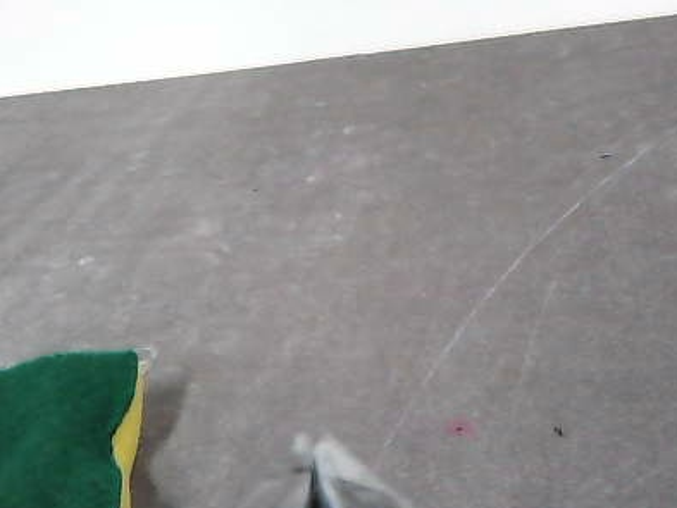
<question>Is point (362, 226) further away from the camera than point (409, 505)? Yes or no?</question>
<answer>Yes.</answer>
<question>Tell me the distance from the camera to point (467, 469). Report lengths in cm. Number only.</question>
<answer>28.5</answer>
<question>Is it the case that point (133, 438) lies farther from the camera than point (183, 278)? Yes or no?</question>
<answer>No.</answer>
<question>distance camera point (483, 162)
Report lengths in cm. Number only.</question>
<answer>51.3</answer>
<question>What depth does the camera see point (667, 460) at in cm? Number only.</question>
<answer>27.5</answer>
